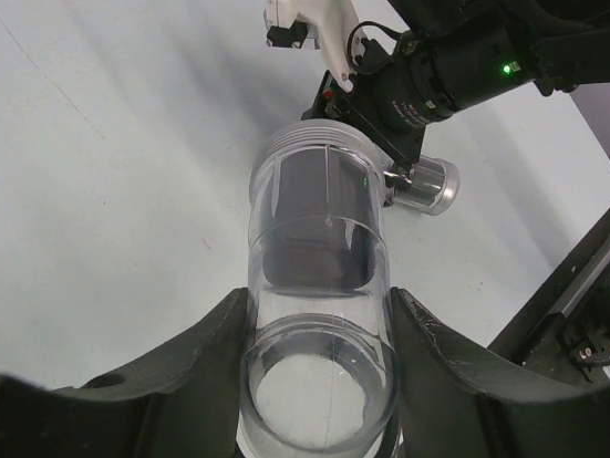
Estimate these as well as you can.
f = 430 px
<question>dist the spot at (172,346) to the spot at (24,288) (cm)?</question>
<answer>It comes to 25 centimeters.</answer>
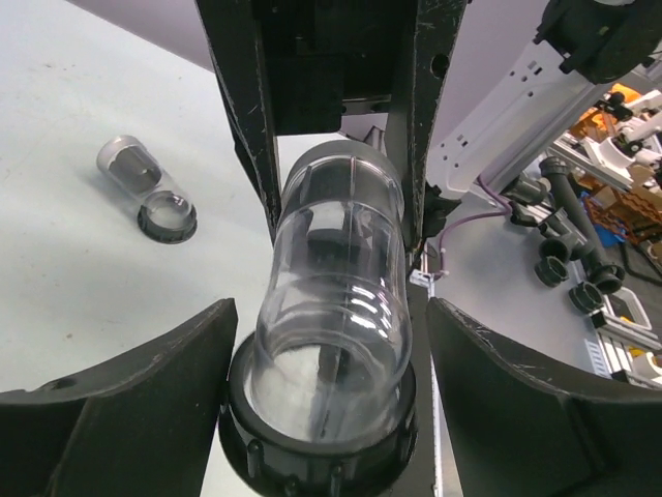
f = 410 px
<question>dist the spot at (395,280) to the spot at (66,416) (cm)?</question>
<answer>It comes to 10 centimeters.</answer>
